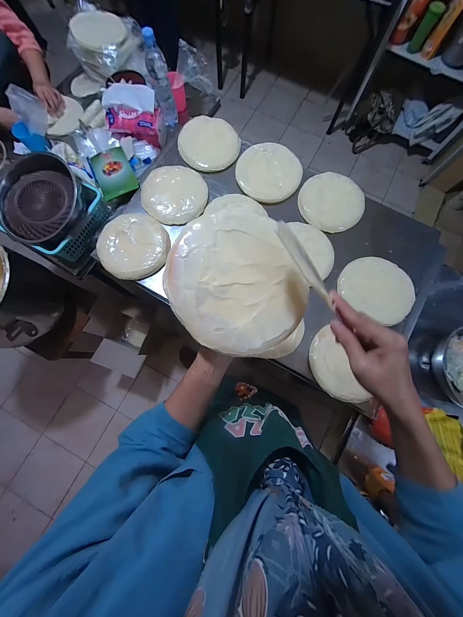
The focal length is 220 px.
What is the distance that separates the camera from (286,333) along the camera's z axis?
1.005ft

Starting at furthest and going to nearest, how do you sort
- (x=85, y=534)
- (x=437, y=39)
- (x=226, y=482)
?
(x=437, y=39)
(x=226, y=482)
(x=85, y=534)

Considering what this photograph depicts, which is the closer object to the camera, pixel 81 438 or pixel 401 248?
pixel 401 248

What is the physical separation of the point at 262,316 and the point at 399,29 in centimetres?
201.9

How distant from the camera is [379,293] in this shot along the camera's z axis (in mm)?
589

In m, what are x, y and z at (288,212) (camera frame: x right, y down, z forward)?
(0.180, -0.302, 0.683)

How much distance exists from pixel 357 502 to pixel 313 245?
22.92 inches

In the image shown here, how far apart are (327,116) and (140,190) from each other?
5.856 feet

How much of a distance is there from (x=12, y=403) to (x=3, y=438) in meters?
0.33

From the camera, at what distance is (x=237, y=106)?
5.744 ft

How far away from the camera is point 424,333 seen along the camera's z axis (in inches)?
27.75

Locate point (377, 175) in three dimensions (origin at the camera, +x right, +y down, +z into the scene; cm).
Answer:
(109.0, -98.8, 161.8)

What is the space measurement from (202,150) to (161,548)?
0.87 metres

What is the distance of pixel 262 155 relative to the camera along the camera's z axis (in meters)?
0.70

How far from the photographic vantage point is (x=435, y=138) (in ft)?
5.07

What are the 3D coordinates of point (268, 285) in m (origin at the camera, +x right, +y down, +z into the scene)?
(0.049, -0.031, 0.293)

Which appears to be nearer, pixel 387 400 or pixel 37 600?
pixel 37 600

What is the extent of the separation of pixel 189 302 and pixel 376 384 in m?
0.24

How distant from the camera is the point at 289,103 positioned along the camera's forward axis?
1.74 metres

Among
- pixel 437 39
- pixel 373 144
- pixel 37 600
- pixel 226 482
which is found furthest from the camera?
pixel 373 144

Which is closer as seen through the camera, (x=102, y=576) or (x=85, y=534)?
(x=102, y=576)

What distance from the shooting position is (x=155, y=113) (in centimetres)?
73.3

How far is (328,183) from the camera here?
2.236ft
